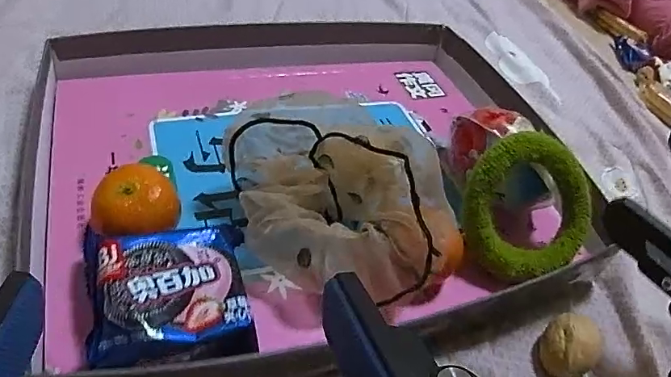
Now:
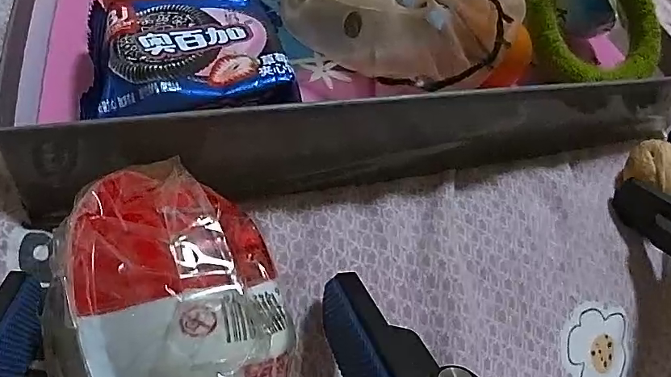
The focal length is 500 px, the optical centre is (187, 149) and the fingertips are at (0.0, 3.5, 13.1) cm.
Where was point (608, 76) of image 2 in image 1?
[531, 270]
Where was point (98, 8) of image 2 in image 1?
[90, 232]
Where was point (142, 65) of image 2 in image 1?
[132, 314]
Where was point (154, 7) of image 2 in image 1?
[138, 244]
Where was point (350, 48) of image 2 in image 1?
[302, 273]
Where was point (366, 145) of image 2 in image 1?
[307, 362]
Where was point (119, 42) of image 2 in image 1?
[111, 288]
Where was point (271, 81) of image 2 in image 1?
[234, 327]
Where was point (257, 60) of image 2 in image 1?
[223, 305]
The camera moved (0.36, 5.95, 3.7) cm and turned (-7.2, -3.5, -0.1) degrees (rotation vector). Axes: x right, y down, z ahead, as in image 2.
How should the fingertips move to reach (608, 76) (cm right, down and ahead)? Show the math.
Match in image 1: (531, 270)
Lens distortion: too large to triangulate
Estimated depth: about 14.9 cm
Right of the camera: about 17.3 cm
Down from the camera: about -3.0 cm
From the fingertips = (right, down, depth) - fingertips = (17.3, -3.0, 14.9) - (0.0, 3.5, 13.1) = (17.3, -6.5, 1.8) cm
Would the fingertips close on that exact spot? no
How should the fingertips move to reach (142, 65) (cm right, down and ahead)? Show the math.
Match in image 1: (132, 314)
Lens distortion: small
Without the rotation = (132, 314) rotated by (7.2, 3.5, 0.1) degrees = (164, 246)
Disparity in y = 246 - 65 = 181 px
Pixels from centre = 246 - 149 = 97 px
Depth = (focal length * move down - pixels from centre * move ahead) / disparity = (500 * 5.95 - 97 * 3.7) / 181 = (2975 - 358.9) / 181 = 2616.1 / 181 = 14.5 cm
Right of the camera = (x - centre x) * depth / focal length = (142 - 187) * 14.5 / 500 = -1.3 cm
Down from the camera = (y - centre y) * depth / focal length = (65 - 149) * 14.5 / 500 = -2.4 cm
From the fingertips = (right, down, depth) - fingertips = (-1.3, -2.4, 14.5) - (0.0, 3.5, 13.1) = (-1.3, -5.9, 1.4) cm
Would the fingertips close on that exact spot? no
